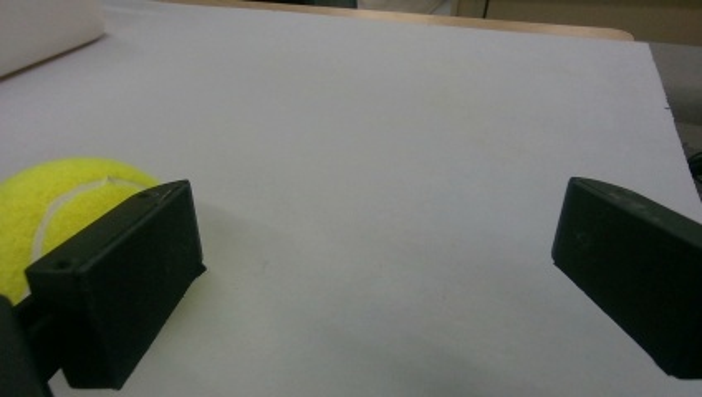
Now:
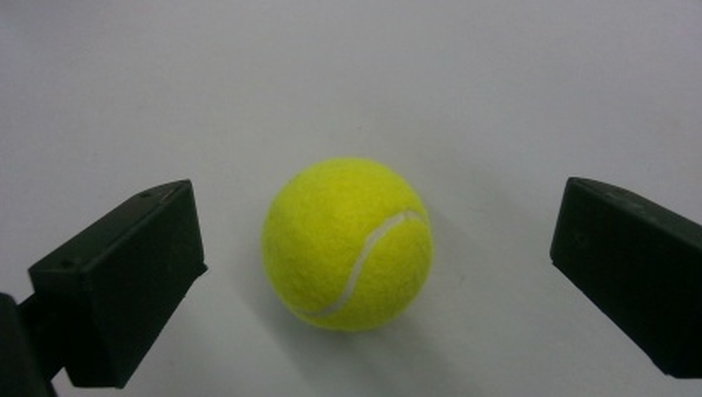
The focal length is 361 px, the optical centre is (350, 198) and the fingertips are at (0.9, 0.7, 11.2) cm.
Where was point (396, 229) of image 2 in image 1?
[92, 191]
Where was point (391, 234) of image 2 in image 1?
[83, 196]
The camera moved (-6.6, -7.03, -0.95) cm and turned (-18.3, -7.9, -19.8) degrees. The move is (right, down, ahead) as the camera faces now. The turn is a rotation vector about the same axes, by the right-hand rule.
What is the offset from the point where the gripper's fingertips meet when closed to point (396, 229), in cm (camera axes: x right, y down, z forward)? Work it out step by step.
Same point in image 1: (92, 191)
Lens distortion: small
With the camera's turn undone = (92, 191) rotated by (18.3, 7.9, 19.8) degrees = (177, -4)
Disparity in y = -4 − 229 = -233 px
Pixels from centre = -4 − 198 = -202 px
Depth = (focal length × move down − pixels from centre × move ahead) ÷ disparity = (361 × (-7.03) − (-202) × (-0.95)) ÷ (-233) = (-2537.83 − 191.9) ÷ (-233) = -2729.73 ÷ (-233) = 11.7 cm
Right of the camera = (x − centre x) × depth ÷ focal length = (396 − 350) × 11.7 ÷ 361 = 1.5 cm
Down from the camera = (y − centre y) × depth ÷ focal length = (229 − 198) × 11.7 ÷ 361 = 1.0 cm
From the fingertips = (right, down, depth) − fingertips = (1.5, 1.0, 11.7) − (0.9, 0.7, 11.2) = (0.6, 0.3, 0.5) cm
Would the fingertips close on that exact spot? yes
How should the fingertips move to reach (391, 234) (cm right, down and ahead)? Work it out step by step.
Same point in image 1: (83, 196)
Lens distortion: small
With the camera's turn undone = (83, 196) rotated by (18.3, 7.9, 19.8) degrees = (168, -1)
Disparity in y = -1 − 234 = -235 px
Pixels from centre = -1 − 198 = -199 px
Depth = (focal length × move down − pixels from centre × move ahead) ÷ disparity = (361 × (-7.03) − (-199) × (-0.95)) ÷ (-235) = (-2537.83 − 189.05) ÷ (-235) = -2726.88 ÷ (-235) = 11.6 cm
Right of the camera = (x − centre x) × depth ÷ focal length = (391 − 350) × 11.6 ÷ 361 = 1.3 cm
Down from the camera = (y − centre y) × depth ÷ focal length = (234 − 198) × 11.6 ÷ 361 = 1.2 cm
From the fingertips = (right, down, depth) − fingertips = (1.3, 1.2, 11.6) − (0.9, 0.7, 11.2) = (0.4, 0.5, 0.4) cm
Would the fingertips close on that exact spot? yes
